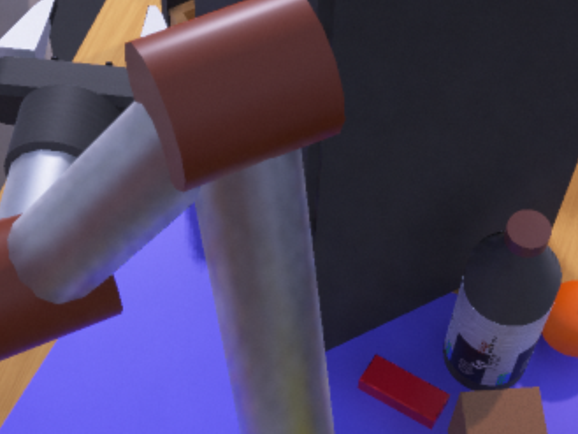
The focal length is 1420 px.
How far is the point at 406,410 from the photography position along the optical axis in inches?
43.01

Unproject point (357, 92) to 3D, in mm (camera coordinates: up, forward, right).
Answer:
(72, 824, 39)

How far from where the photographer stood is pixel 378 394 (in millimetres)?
1098

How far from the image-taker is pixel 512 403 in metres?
1.03

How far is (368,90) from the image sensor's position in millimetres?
829

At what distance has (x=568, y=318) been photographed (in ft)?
3.58

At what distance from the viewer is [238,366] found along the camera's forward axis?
780mm

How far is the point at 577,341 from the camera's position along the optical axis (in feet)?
3.59

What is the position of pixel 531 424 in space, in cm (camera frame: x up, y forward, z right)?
(-14.9, 102.0, 17.4)

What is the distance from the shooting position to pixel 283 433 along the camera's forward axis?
81.1 centimetres

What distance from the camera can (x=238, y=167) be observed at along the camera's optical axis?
66.0cm

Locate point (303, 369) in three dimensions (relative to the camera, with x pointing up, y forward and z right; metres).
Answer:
(-0.084, 0.780, 0.008)
